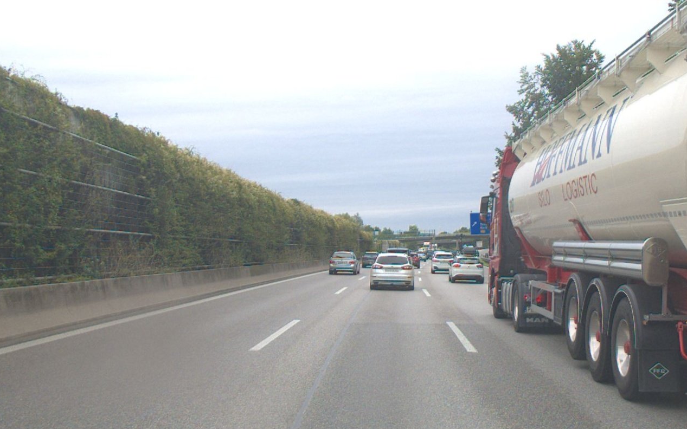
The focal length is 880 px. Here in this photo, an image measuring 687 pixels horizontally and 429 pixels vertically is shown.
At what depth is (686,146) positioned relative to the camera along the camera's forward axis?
292 inches

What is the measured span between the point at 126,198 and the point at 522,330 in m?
11.9

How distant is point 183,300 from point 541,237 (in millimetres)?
12980

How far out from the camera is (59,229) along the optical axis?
61.8 feet

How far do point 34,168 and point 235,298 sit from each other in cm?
1103

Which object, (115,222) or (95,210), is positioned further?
(115,222)

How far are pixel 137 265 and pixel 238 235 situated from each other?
16.0 m

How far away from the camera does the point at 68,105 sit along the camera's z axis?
19964 mm

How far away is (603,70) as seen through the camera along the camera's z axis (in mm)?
10824

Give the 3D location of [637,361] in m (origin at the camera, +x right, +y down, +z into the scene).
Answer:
(3.08, 1.47, 8.94)

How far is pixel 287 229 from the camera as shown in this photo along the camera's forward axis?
177 ft

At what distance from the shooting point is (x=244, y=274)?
37388 millimetres

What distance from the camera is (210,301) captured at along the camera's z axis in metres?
26.3

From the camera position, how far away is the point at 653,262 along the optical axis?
27.8 feet

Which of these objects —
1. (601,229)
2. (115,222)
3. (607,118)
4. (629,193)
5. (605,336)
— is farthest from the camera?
(115,222)

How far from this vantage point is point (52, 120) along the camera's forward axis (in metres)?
18.8

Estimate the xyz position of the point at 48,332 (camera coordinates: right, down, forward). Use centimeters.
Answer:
(-526, 203, 1600)

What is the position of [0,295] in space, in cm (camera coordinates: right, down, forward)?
(-562, 127, 1479)

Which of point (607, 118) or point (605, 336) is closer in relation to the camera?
point (605, 336)

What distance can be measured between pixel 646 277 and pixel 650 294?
0.21 meters

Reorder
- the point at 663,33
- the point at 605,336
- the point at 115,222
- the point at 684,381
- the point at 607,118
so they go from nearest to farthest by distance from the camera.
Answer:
the point at 684,381 < the point at 663,33 < the point at 605,336 < the point at 607,118 < the point at 115,222

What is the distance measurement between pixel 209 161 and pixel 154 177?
28.8ft

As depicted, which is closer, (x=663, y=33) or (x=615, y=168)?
(x=663, y=33)
